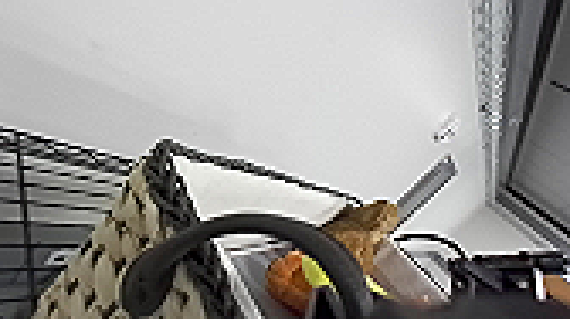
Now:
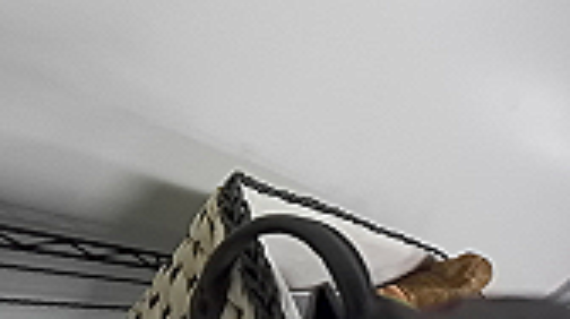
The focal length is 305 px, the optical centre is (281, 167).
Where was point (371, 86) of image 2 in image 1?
[244, 1]
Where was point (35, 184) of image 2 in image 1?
out of view
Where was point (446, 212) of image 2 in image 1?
[320, 130]
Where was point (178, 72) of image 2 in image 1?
out of view
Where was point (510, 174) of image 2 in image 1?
[371, 102]
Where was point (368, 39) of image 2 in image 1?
out of view
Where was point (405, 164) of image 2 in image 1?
[281, 82]
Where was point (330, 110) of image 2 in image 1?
[207, 19]
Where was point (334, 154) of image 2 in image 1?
[214, 63]
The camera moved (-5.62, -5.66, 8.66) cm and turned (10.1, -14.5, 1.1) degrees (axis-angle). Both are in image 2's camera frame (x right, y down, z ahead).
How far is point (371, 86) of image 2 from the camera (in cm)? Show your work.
Match in image 1: (244, 1)
Lens distortion: small
With the camera's turn undone = (244, 1) rotated by (-10.1, 14.5, -1.1) degrees = (319, 65)
Disparity in x = 319 - 371 = -52 px
Pixels from centre = 319 - 281 = 38 px
Depth = (focal length * move right - pixels from centre * move ahead) / disparity = (305 * (-5.62) - 38 * 8.66) / (-52) = (-1714.1 - 329.08) / (-52) = -2043.18 / (-52) = 39.3 cm
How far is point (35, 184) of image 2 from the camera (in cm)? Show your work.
Match in image 1: out of view, so can't triangulate
Estimated depth: about 30.5 cm
